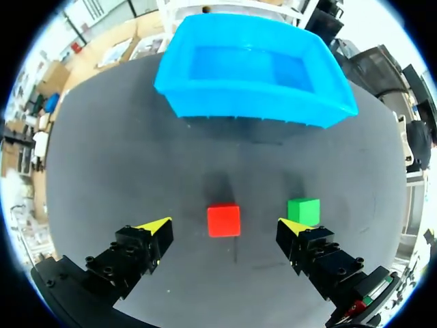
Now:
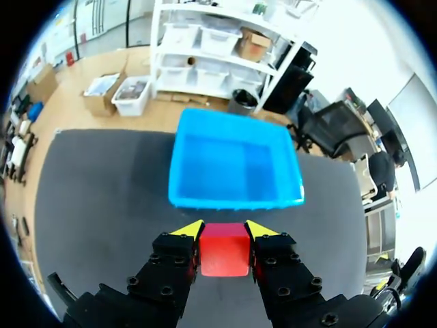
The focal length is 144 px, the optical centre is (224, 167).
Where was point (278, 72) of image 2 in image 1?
[305, 16]
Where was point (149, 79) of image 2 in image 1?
[165, 36]
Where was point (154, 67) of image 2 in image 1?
[168, 24]
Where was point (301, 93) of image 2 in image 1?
[332, 40]
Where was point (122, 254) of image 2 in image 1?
[113, 189]
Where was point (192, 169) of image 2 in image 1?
[203, 75]
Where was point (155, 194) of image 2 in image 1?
[155, 107]
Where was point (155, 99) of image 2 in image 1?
hidden
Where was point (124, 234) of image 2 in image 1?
[117, 162]
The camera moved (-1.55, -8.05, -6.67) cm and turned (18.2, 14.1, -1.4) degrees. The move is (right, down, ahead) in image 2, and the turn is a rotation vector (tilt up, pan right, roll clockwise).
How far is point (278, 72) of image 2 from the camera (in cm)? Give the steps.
Match in image 1: (305, 16)
Lens distortion: too large to triangulate
Estimated depth ≈ 102.5 cm
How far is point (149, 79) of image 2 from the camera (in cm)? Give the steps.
Match in image 1: (165, 36)
Lens distortion: too large to triangulate
Estimated depth ≈ 105.2 cm
